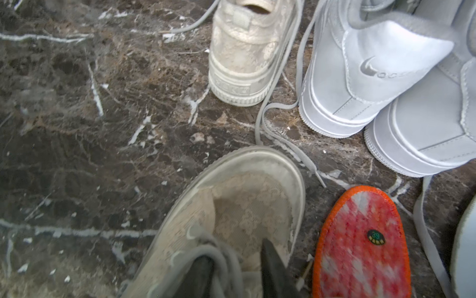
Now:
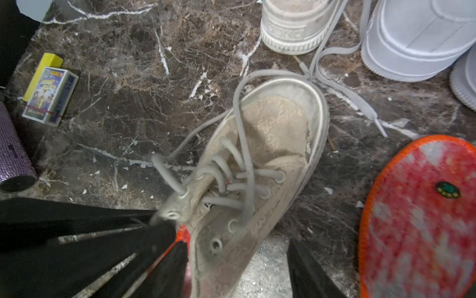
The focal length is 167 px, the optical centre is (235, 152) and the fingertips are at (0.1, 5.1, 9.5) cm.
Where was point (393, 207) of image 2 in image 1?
[338, 261]
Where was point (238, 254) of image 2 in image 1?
out of view
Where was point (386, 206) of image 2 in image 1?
[332, 260]
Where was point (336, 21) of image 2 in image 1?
[277, 79]
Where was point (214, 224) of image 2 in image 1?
out of view
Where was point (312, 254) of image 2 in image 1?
out of view
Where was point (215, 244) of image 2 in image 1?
out of view
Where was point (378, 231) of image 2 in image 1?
[328, 288]
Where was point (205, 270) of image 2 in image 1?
out of view
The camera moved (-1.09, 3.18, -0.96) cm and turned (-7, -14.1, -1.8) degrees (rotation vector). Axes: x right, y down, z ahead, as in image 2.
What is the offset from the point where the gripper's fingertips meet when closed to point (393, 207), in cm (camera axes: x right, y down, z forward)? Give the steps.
In image 1: (338, 261)
Lens distortion: small
Corrected for the turn = (338, 261) rotated by (7, 14.1, 1.8) degrees = (390, 256)
Disparity in y = 256 − 207 = 49 px
Pixels from centre = 256 − 152 = 104 px
Depth = (focal length × move down − pixels from centre × move ahead) / disparity = (167 × 3.18 − 104 × (-0.96)) / 49 = (531.06 − (-99.84)) / 49 = 630.9 / 49 = 12.9 cm
Right of the camera ≈ 12.3 cm
Down from the camera ≈ 4.0 cm
From the fingertips = (right, down, depth) − fingertips = (12.3, 4.0, 12.9) − (0.1, 5.1, 9.5) = (12.2, -1.1, 3.4) cm
Between the fingers? no
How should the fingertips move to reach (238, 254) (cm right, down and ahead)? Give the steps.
In image 1: out of view, so can't triangulate
Depth by eye ≈ 11.1 cm
Right of the camera ≈ 0.2 cm
Down from the camera ≈ 6.3 cm
From the fingertips = (right, down, depth) − fingertips = (0.2, 6.3, 11.1) − (0.1, 5.1, 9.5) = (0.1, 1.2, 1.6) cm
Between the fingers? maybe
